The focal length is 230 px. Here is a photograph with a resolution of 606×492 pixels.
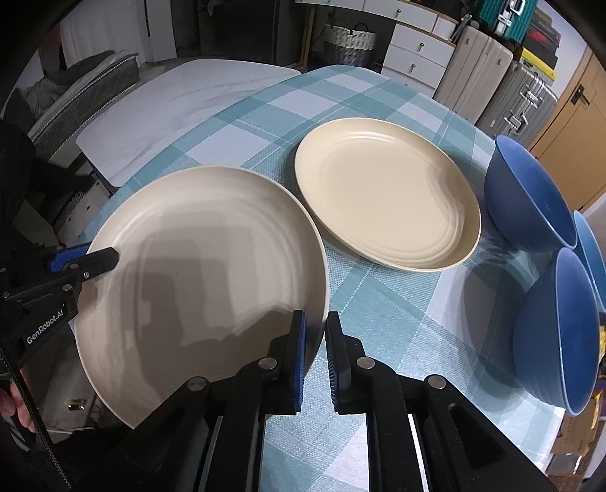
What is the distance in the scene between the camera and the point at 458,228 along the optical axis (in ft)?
0.678

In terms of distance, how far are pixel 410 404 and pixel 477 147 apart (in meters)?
0.451

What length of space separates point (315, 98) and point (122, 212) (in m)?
0.307

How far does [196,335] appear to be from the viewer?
142 mm

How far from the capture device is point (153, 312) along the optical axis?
142 mm

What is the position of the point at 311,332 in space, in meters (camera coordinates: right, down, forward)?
(-0.001, 0.041, 0.130)

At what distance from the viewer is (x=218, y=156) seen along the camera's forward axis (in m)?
0.219

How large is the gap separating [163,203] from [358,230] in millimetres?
172

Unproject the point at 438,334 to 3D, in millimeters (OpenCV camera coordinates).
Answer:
(105, 61, 168)

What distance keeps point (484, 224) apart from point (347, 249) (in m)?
0.193

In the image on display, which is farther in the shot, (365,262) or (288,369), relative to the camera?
(365,262)

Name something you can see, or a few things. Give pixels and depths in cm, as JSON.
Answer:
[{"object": "table", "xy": [383, 314], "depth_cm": 17.1}]

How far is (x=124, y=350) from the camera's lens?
124mm

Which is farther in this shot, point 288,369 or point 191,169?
point 191,169

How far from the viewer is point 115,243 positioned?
0.475 feet

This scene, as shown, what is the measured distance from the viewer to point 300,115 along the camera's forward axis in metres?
0.268

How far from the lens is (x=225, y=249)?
0.162m

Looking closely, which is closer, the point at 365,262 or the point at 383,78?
the point at 365,262
